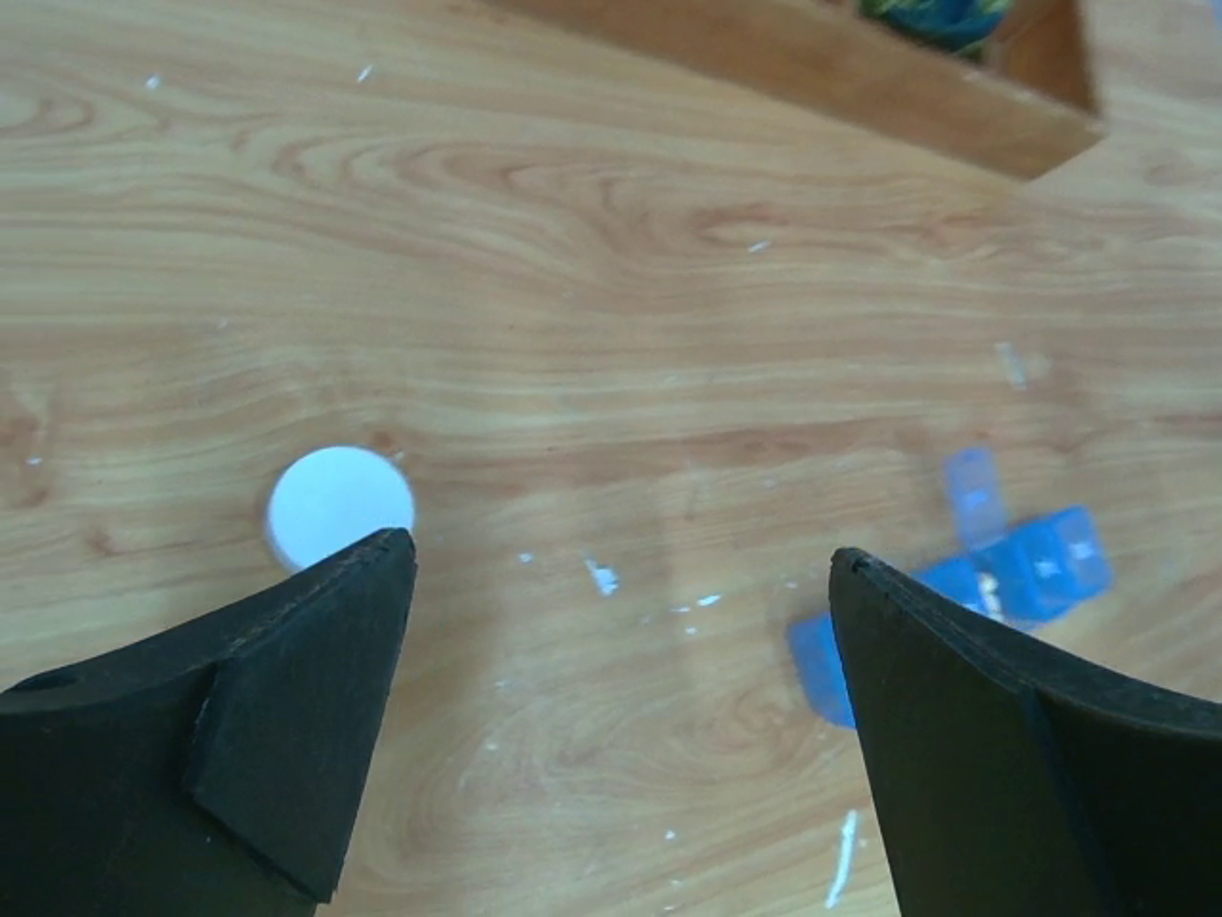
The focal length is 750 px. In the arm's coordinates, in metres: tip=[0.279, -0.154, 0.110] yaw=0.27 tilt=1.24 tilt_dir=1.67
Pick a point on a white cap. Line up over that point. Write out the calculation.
White cap: at (337, 495)
Where the gripper would land: (485, 612)
Error right in the picture ≈ -0.049 m
Error up in the picture ≈ 0.026 m
Picture right, in the arm's axes = (cos(yaw), sin(yaw)) = (cos(0.27), sin(0.27)) = (0.964, 0.267)
Picture up, in the arm's axes = (-sin(yaw), cos(yaw)) = (-0.267, 0.964)
Move = error right · picture right + error up · picture up = -0.049 · (0.964, 0.267) + 0.026 · (-0.267, 0.964) = (-0.054, 0.012) m
Target = tip + move = (0.279, -0.154) + (-0.054, 0.012) = (0.225, -0.142) m
Distance to move = √((-0.054)² + 0.012²) = 0.055 m
Lined up to begin with (within 0.02 m)? 0.055 ≥ 0.02, so no
